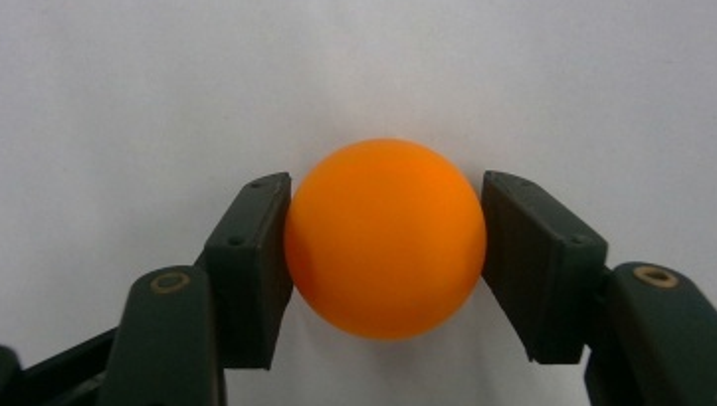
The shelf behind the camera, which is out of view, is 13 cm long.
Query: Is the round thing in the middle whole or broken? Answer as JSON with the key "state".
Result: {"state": "whole"}
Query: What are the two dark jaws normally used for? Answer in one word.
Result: Gripping
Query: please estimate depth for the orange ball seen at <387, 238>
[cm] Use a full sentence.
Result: The distance from the camera to the orange ball seen at <387, 238> comes out to 7 centimetres.
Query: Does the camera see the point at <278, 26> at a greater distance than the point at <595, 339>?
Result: yep
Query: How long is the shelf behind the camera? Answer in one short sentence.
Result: The shelf is 13 cm long.
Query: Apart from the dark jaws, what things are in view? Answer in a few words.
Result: An orange ball, a pale surface
